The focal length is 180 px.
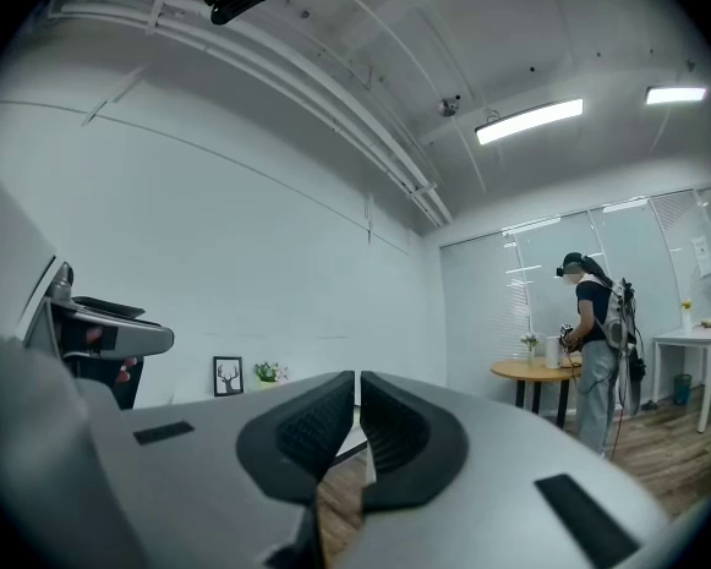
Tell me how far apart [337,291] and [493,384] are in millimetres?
2327

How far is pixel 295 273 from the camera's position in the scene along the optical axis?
1265 mm

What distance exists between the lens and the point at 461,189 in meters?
2.689

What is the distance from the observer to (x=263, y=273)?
1.097 m

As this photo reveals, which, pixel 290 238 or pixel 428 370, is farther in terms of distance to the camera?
pixel 428 370

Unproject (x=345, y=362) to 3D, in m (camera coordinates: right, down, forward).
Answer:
(-0.080, 0.645, 1.458)

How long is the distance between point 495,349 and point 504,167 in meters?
2.719

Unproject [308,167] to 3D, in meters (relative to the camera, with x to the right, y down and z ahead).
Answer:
(-0.429, -1.081, 1.500)

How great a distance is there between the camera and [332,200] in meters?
1.639

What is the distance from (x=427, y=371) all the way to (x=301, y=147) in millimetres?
3220

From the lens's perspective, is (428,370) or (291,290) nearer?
(291,290)

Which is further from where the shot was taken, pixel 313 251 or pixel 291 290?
pixel 313 251

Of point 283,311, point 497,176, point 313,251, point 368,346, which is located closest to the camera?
point 283,311

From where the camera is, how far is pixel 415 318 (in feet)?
7.965

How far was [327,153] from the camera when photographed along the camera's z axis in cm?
171.3

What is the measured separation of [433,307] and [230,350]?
2.614 m

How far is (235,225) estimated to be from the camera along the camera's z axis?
0.995 metres

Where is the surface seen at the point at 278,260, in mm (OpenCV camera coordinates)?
(-519, -163, 1184)

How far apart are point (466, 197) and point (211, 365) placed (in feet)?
12.088

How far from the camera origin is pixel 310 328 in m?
1.281

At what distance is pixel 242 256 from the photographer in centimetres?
101.4

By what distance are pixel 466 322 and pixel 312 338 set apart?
7.025ft

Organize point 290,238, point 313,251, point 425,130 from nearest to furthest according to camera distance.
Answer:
1. point 290,238
2. point 313,251
3. point 425,130
